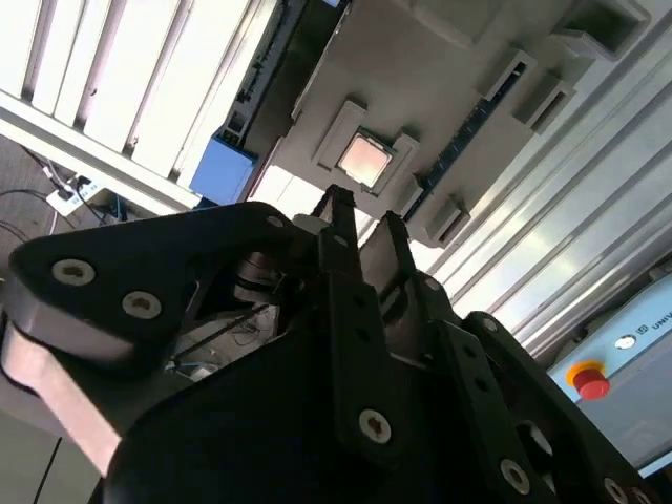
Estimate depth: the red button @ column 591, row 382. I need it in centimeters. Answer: 38.5 cm
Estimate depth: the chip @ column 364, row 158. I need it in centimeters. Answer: 31.7 cm
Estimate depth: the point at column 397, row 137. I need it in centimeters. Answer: 31.3 cm
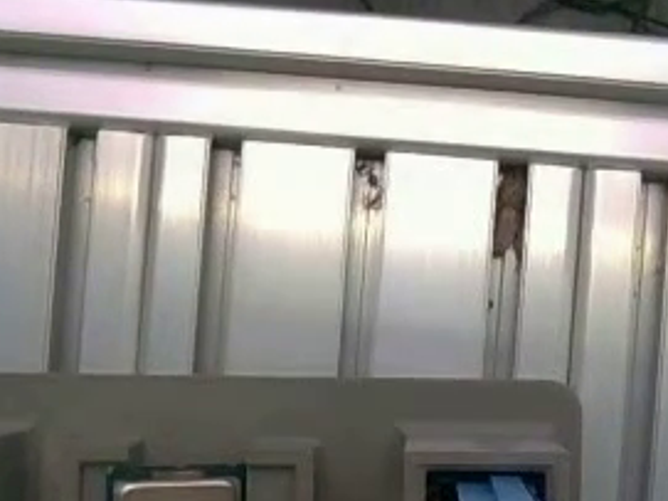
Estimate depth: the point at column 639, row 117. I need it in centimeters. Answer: 27.1 cm
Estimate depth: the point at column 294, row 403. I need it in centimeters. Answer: 26.1 cm
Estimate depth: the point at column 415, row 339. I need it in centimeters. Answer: 26.9 cm
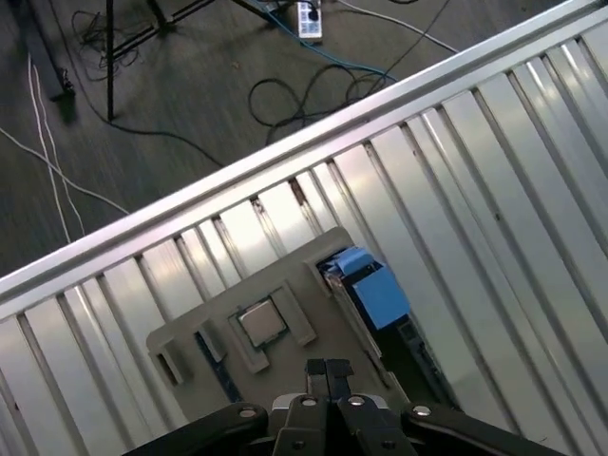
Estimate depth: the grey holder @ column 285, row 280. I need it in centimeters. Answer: 33.8 cm
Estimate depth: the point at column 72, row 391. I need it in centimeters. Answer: 33.9 cm
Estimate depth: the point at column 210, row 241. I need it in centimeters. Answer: 35.2 cm
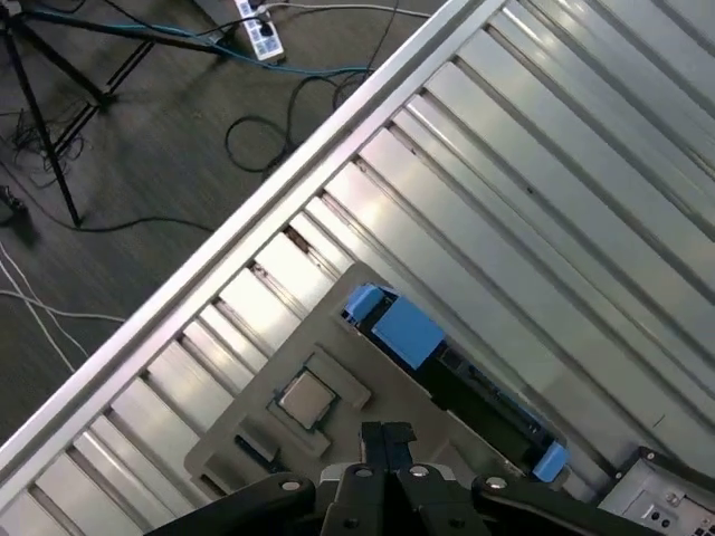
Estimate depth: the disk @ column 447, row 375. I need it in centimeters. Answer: 19.4 cm
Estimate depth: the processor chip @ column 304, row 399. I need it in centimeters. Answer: 32.8 cm
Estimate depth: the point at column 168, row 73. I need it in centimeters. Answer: 122.8 cm
